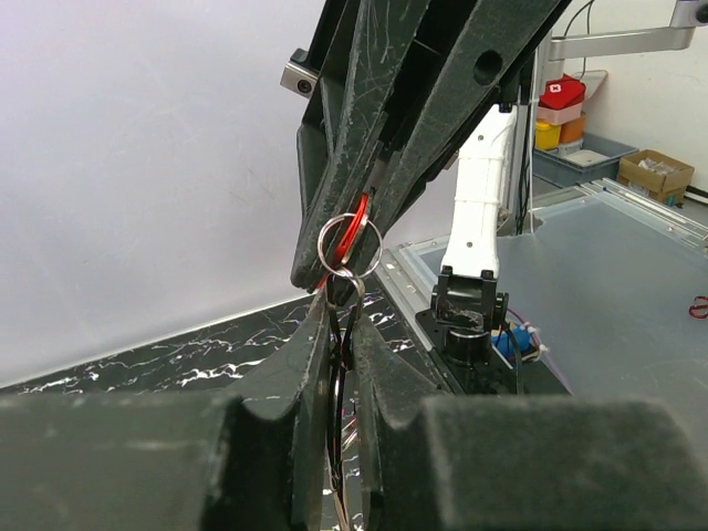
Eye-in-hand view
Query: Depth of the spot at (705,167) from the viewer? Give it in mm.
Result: 2051 millimetres
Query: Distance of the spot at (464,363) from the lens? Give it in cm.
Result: 57.8 centimetres
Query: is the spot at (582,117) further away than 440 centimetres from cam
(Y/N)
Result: N
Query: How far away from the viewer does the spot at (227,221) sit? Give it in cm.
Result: 68.8 centimetres
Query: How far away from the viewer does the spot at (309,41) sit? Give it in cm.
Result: 58.6 centimetres
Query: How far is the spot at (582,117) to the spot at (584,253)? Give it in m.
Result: 2.202 metres
